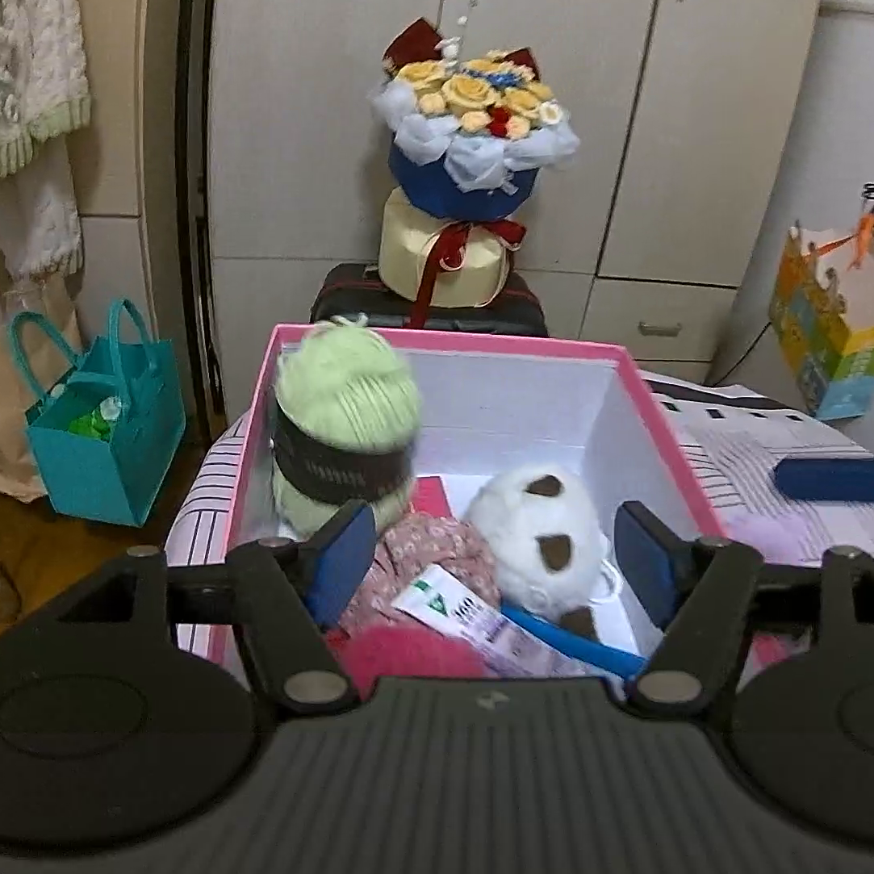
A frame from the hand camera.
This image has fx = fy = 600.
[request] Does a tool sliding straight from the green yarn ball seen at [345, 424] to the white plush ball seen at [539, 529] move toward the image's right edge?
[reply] yes
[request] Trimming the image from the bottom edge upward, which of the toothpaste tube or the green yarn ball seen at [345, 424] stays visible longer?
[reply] the green yarn ball
